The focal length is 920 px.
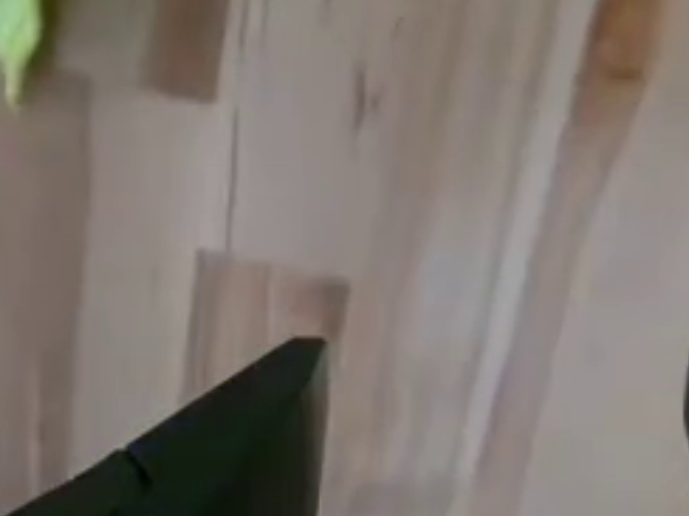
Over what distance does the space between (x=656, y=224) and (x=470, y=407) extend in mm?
71

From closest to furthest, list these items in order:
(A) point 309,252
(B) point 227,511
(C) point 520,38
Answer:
(B) point 227,511 < (C) point 520,38 < (A) point 309,252

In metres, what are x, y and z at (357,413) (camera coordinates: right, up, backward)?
(0.004, -0.043, -0.257)

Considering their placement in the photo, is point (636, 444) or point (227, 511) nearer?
point (227, 511)

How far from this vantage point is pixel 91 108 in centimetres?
24.4

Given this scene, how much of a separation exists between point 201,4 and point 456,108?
6.8 cm

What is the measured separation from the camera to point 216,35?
230mm

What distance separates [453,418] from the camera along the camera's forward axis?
25.1cm

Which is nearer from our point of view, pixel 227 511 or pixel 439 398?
pixel 227 511

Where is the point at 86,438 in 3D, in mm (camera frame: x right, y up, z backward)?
(-75, -53, -280)

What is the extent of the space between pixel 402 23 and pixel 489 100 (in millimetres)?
28

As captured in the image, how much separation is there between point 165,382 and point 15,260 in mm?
53

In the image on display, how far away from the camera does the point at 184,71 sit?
235 millimetres

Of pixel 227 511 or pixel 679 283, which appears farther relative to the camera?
pixel 679 283

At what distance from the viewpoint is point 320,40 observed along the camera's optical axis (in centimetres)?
22.4

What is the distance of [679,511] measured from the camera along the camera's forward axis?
0.24 meters

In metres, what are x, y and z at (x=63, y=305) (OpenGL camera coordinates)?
(-0.078, -0.013, -0.266)

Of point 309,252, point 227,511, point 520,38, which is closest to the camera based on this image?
point 227,511

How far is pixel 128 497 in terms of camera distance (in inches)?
2.73

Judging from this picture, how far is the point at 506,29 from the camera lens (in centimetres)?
21.3

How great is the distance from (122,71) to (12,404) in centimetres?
10.8

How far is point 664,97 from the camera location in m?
0.21
